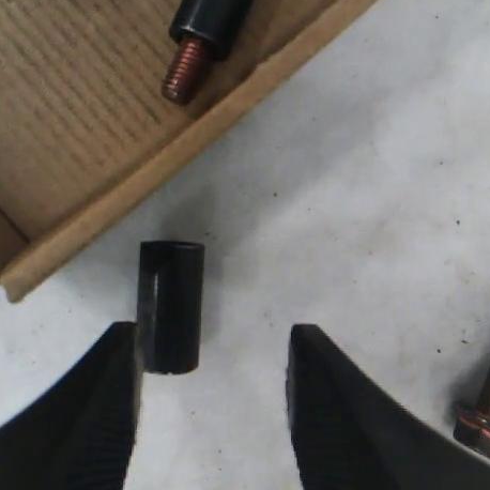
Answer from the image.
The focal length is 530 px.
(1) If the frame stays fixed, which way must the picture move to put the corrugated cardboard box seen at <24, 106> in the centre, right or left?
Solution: Right
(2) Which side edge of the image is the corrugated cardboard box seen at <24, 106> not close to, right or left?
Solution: Right
